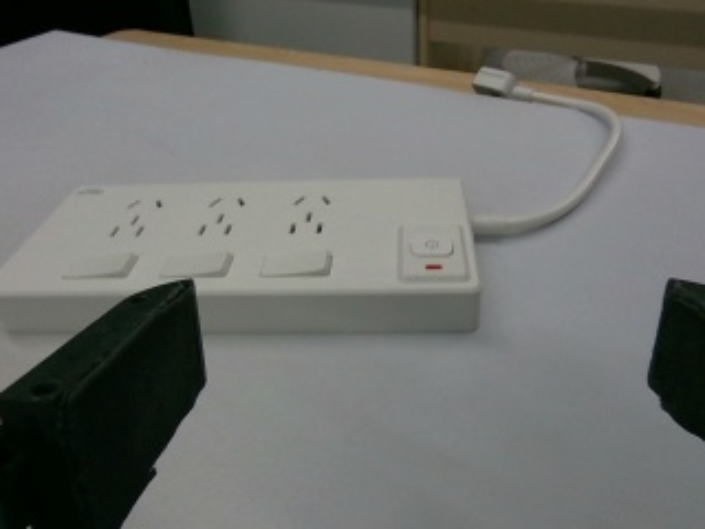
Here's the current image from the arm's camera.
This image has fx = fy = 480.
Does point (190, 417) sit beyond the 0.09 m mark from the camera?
Yes.
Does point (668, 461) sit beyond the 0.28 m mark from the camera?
No.
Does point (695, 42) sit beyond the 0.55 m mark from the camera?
Yes.
